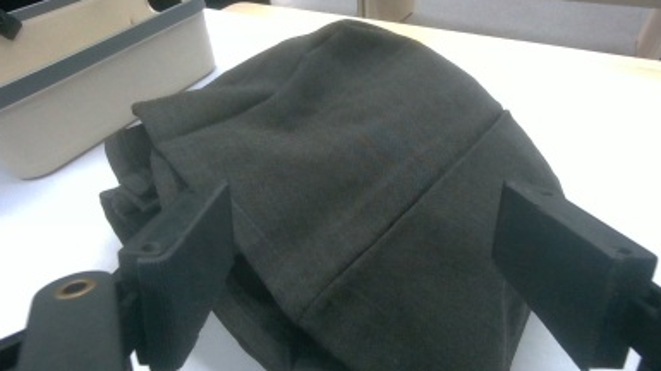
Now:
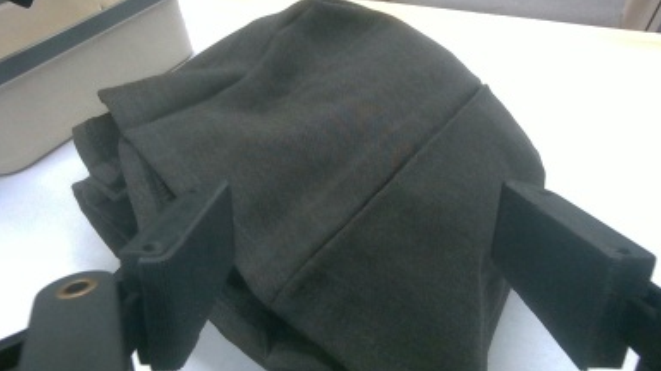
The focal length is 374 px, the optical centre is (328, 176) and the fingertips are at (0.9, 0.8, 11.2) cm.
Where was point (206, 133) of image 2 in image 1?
[236, 148]
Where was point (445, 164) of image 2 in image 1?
[469, 188]
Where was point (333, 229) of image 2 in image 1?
[360, 248]
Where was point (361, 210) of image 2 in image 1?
[387, 231]
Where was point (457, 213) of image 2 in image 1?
[481, 238]
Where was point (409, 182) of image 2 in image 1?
[434, 205]
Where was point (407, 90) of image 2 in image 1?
[432, 114]
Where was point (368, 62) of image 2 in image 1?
[394, 85]
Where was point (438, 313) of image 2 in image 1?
[462, 336]
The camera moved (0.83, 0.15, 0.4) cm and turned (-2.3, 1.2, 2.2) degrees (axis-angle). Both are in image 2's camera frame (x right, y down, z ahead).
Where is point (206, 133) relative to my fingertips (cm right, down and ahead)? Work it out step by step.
Same point in image 1: (236, 148)
Lens distortion: small
With the camera's turn undone = (236, 148) rotated by (2.3, -1.2, -2.2) degrees = (226, 136)
Shift in x = 226 - 206 = 20 px
Pixels from centre = 226 - 328 = -102 px
Depth = (focal length * move right - pixels from centre * move ahead) / shift = (374 * 0.83 - (-102) * 0.4) / 20 = (310.42 - (-40.8)) / 20 = 351.22 / 20 = 17.6 cm
Right of the camera = (x - centre x) * depth / focal length = (206 - 328) * 17.6 / 374 = -5.7 cm
Down from the camera = (y - centre y) * depth / focal length = (133 - 176) * 17.6 / 374 = -2.0 cm
From the fingertips = (right, down, depth) - fingertips = (-5.7, -2.0, 17.6) - (0.9, 0.8, 11.2) = (-6.6, -2.8, 6.4) cm
Would closing now pinch that exact spot? no
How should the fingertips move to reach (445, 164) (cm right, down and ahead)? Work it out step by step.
Same point in image 1: (469, 188)
Lens distortion: small
With the camera's turn undone = (469, 188) rotated by (2.3, -1.2, -2.2) degrees = (460, 168)
Shift in x = 460 - 445 = 15 px
Pixels from centre = 460 - 328 = 132 px
Depth = (focal length * move right - pixels from centre * move ahead) / shift = (374 * 0.83 - 132 * 0.4) / 15 = (310.42 - 52.8) / 15 = 257.62 / 15 = 17.2 cm
Right of the camera = (x - centre x) * depth / focal length = (445 - 328) * 17.2 / 374 = 5.4 cm
Down from the camera = (y - centre y) * depth / focal length = (164 - 176) * 17.2 / 374 = -0.6 cm
From the fingertips = (right, down, depth) - fingertips = (5.4, -0.6, 17.2) - (0.9, 0.8, 11.2) = (4.5, -1.4, 6.0) cm
Would closing now pinch that exact spot? no
